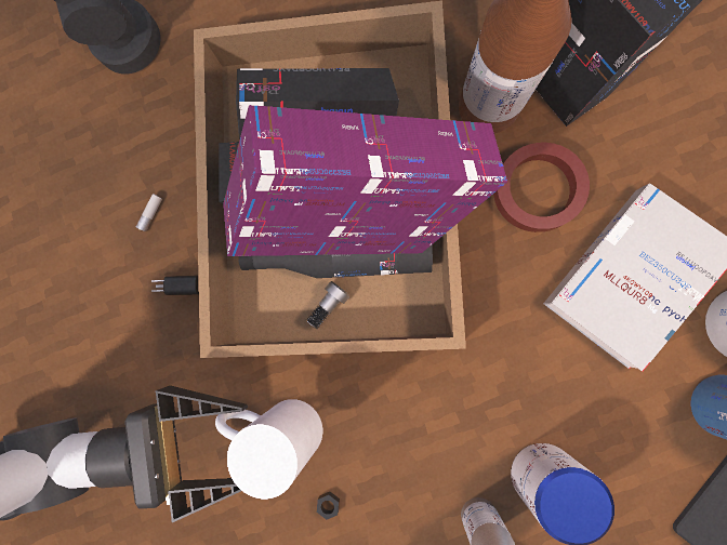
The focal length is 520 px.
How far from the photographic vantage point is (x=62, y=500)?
521 millimetres

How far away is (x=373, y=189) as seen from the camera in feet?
1.42

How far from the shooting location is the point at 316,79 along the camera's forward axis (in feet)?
1.77

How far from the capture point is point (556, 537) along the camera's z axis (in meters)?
0.52

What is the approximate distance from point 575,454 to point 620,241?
25.3 centimetres

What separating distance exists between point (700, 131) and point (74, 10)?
2.453ft

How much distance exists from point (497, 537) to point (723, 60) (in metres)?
0.62

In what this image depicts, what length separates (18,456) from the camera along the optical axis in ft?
1.65

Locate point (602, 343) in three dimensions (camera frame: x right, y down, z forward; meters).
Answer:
(0.275, 0.082, 0.630)

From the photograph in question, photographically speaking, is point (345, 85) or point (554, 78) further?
point (554, 78)

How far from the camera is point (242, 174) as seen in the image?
1.386ft

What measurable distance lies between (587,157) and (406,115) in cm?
22.8

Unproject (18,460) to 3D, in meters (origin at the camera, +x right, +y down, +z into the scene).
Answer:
(-0.348, 0.189, 0.499)

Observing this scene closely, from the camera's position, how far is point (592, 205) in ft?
2.16

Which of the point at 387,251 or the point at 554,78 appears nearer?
the point at 387,251

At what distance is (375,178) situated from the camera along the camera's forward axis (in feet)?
1.36

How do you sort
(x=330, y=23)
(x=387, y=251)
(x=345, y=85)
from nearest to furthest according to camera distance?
(x=345, y=85) → (x=387, y=251) → (x=330, y=23)
